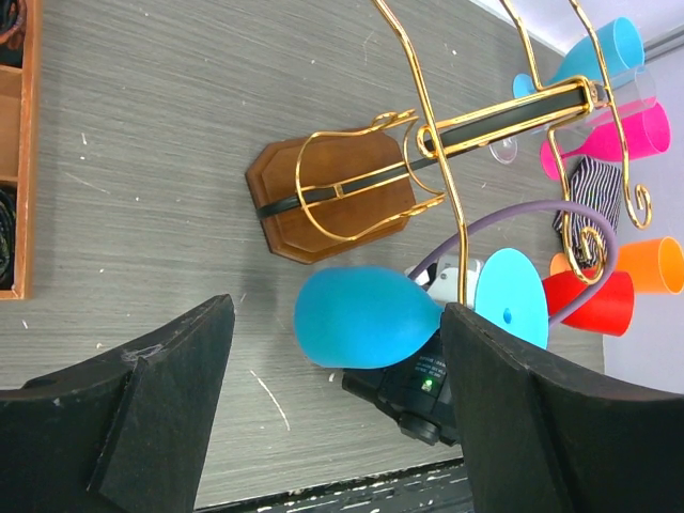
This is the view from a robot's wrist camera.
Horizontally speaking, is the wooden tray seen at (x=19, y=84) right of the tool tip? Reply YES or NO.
NO
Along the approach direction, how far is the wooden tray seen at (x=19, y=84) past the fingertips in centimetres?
22.8
